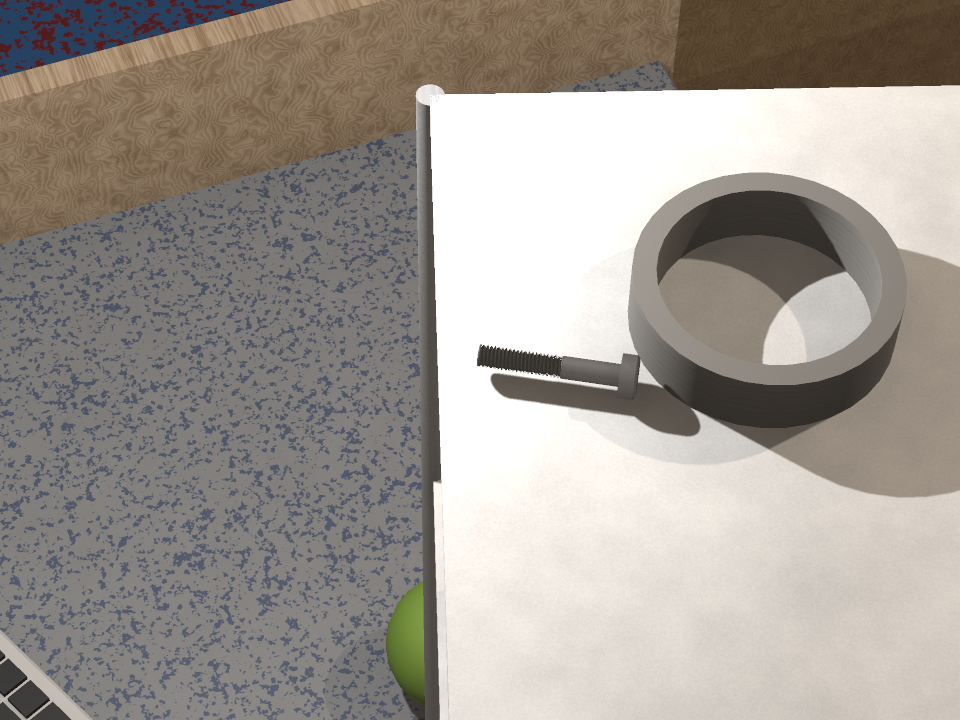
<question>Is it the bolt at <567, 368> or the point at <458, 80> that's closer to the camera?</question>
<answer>the bolt at <567, 368></answer>
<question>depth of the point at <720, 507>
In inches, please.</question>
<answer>30.5 inches</answer>
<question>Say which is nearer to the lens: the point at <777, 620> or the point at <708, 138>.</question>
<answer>the point at <777, 620></answer>
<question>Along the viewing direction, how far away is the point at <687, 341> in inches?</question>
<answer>31.0 inches</answer>
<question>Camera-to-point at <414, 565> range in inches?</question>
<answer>53.7 inches</answer>
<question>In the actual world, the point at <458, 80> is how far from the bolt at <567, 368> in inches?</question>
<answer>30.5 inches</answer>
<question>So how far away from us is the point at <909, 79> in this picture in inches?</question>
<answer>96.8 inches</answer>
